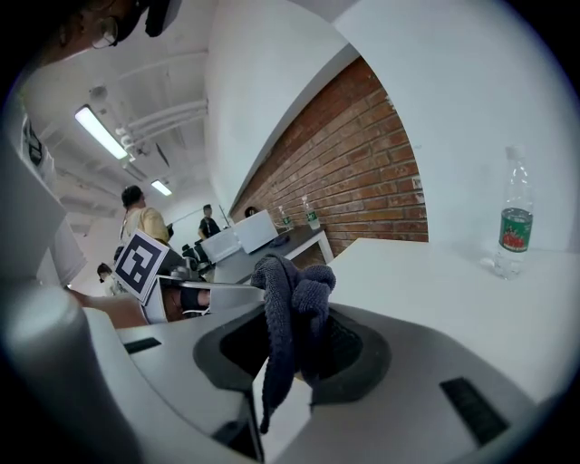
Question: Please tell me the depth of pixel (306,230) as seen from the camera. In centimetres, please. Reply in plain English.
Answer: Pixel (306,230) is at a depth of 97.0 centimetres.

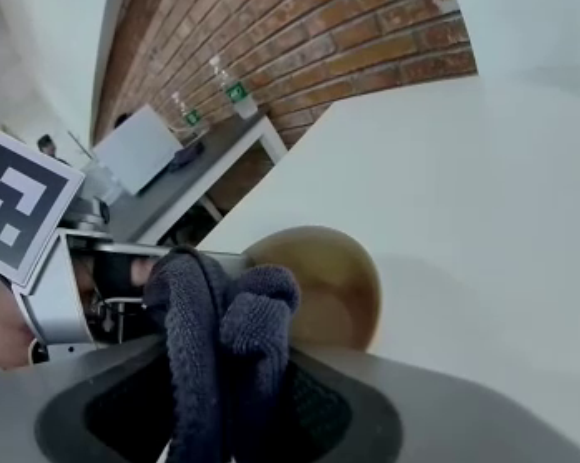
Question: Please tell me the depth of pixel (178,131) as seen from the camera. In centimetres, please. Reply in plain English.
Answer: Pixel (178,131) is at a depth of 126.2 centimetres.

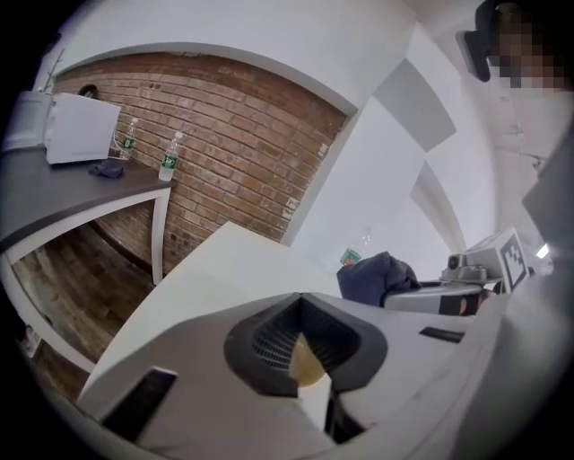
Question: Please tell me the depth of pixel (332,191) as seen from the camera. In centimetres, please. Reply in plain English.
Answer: Pixel (332,191) is at a depth of 47.2 centimetres.

